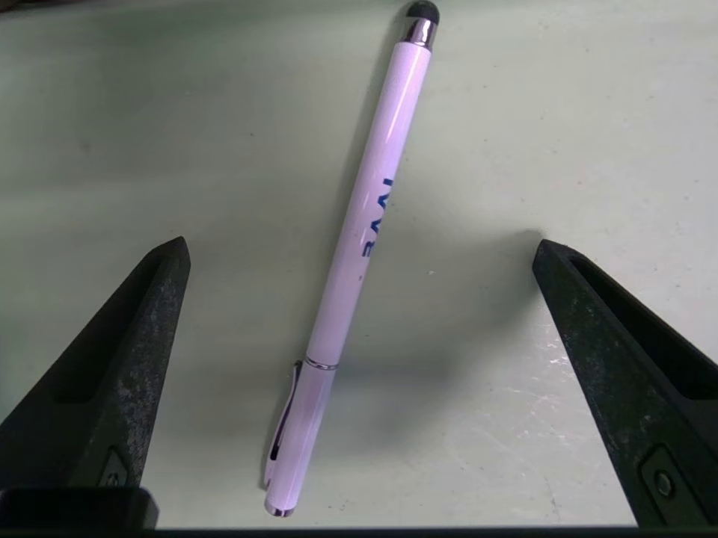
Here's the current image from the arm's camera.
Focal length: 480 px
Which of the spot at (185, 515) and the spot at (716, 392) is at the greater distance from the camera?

spot at (185, 515)

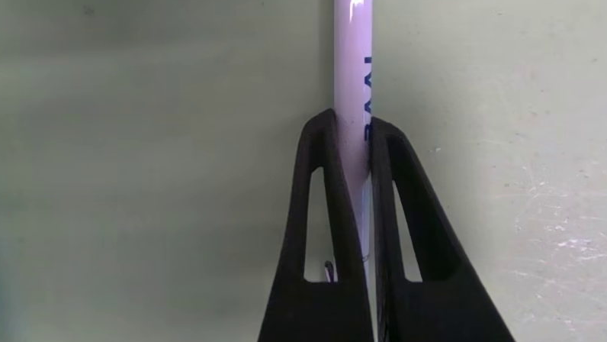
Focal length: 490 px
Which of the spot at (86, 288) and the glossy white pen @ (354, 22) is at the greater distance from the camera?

spot at (86, 288)

